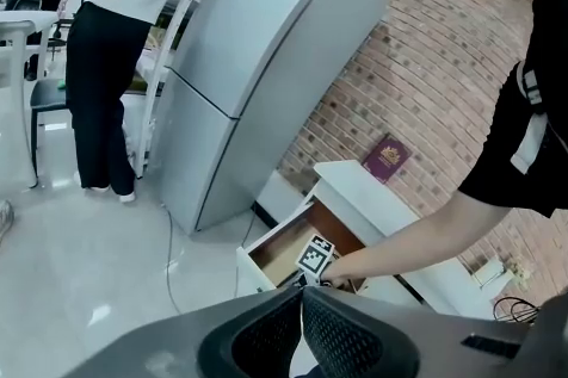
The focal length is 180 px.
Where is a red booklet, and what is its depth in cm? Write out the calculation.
Pixel: (386, 156)
Edges: (373, 146), (398, 169)
Size in pixels = √((398 − 373)² + (169 − 146)²) = 34 px
Actual size ≈ 17.0 cm
Distance from the camera = focal length × actual size ÷ size in pixels = 180 × 17.0 ÷ 34 = 90.0 cm
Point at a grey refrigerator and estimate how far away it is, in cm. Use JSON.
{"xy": [259, 75], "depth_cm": 48.9}
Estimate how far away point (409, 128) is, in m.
0.798
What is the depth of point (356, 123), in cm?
91.2
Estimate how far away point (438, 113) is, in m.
0.713
